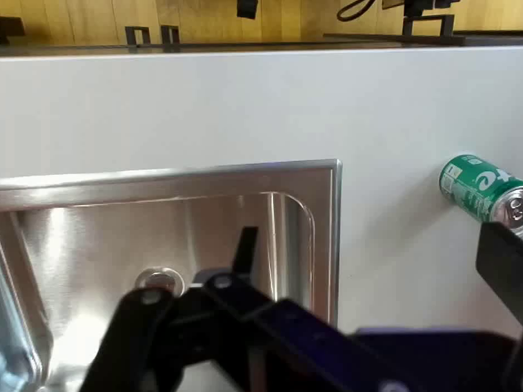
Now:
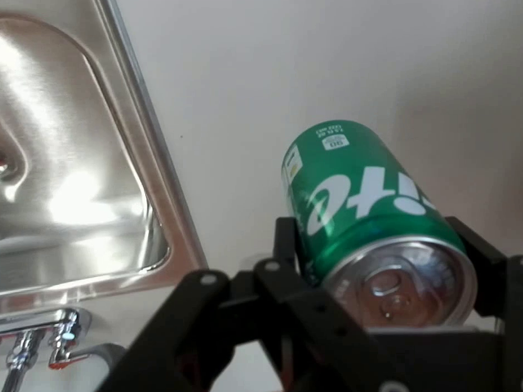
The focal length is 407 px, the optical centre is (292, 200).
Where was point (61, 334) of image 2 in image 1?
out of view
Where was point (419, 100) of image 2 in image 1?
hidden
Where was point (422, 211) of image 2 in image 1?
moved
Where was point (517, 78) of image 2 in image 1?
out of view
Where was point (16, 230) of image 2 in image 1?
hidden
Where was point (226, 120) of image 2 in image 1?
[385, 270]
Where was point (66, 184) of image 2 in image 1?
hidden
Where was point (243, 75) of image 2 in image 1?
[405, 240]
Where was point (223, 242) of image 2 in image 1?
hidden
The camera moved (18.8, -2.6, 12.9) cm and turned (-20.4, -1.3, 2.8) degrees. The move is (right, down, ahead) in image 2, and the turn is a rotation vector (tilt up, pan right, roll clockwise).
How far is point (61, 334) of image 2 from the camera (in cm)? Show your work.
Match in image 1: out of view, so can't triangulate
Depth ≈ 50.1 cm
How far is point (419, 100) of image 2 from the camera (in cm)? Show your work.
Match in image 1: hidden, so can't triangulate
Depth ≈ 39.0 cm
